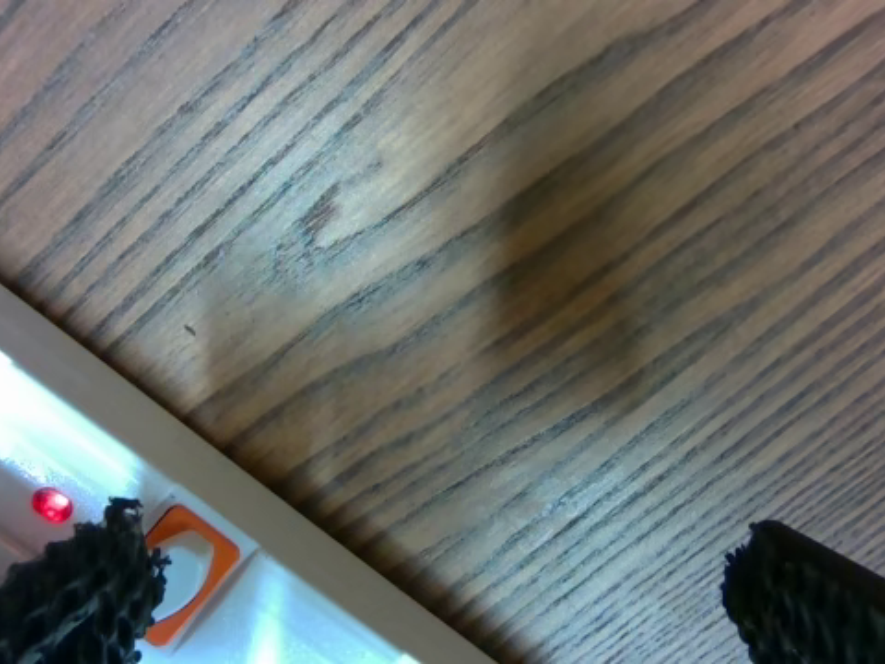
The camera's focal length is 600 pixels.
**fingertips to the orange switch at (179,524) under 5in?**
yes

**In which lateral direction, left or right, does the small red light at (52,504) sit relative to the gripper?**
left

